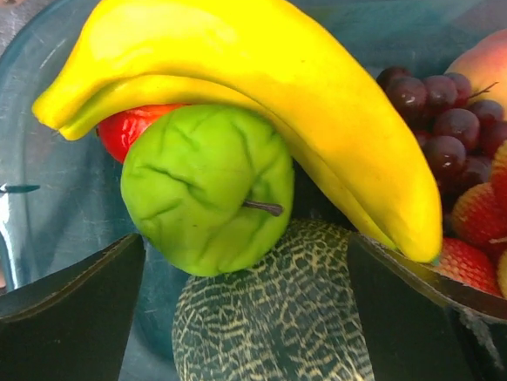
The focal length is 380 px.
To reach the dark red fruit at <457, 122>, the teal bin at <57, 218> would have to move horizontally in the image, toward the right.
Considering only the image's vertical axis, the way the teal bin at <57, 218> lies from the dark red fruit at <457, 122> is down.
